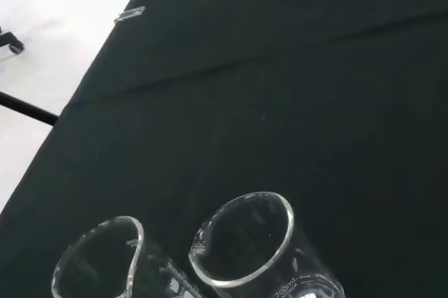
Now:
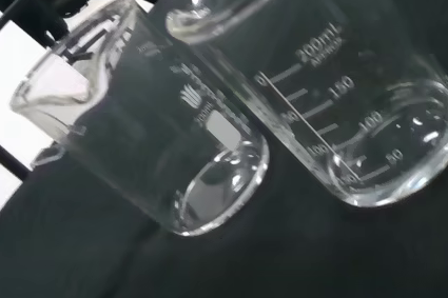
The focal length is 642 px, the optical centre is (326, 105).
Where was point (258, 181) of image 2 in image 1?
out of view
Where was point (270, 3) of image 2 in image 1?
[265, 271]
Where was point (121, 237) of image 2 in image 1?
out of view
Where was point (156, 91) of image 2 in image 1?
[155, 285]
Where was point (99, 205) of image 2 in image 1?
out of view
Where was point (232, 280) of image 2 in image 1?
out of view
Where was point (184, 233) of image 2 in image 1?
out of view
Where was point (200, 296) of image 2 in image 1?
out of view
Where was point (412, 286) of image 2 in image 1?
out of view
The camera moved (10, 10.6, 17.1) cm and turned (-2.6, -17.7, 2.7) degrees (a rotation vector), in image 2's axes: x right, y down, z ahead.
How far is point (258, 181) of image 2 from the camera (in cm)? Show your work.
Same point in image 1: out of view, so can't triangulate
Depth ≈ 30.0 cm
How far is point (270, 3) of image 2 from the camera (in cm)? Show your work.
Same point in image 1: (265, 271)
Lens distortion: small
Without the rotation = (265, 271) rotated by (2.6, 17.7, -2.7) degrees = (473, 241)
Shift in y = 241 − 3 = 238 px
Pixels from centre = 241 − 105 = 136 px
Depth = (focal length × move down − pixels from centre × move ahead) / shift = (642 × 10.6 − 136 × 17.1) / 238 = (6805.2 − 2325.6) / 238 = 4479.6 / 238 = 18.8 cm
